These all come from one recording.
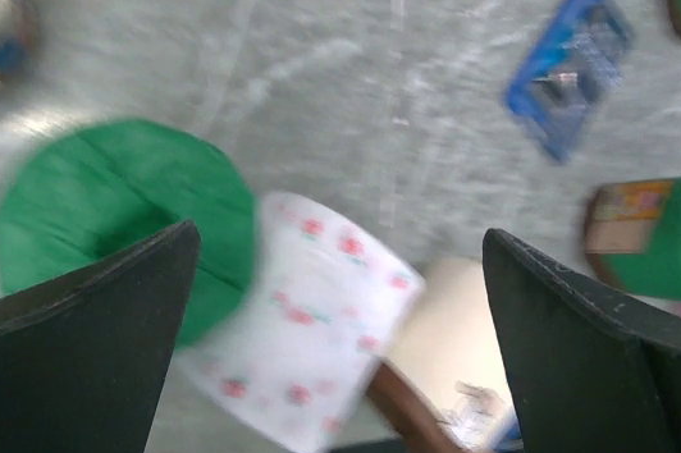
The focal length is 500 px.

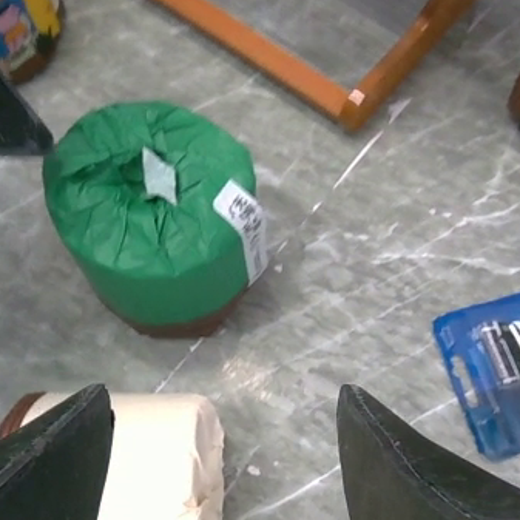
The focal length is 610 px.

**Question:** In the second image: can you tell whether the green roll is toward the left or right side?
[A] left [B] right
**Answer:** A

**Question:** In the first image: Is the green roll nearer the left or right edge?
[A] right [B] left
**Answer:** A

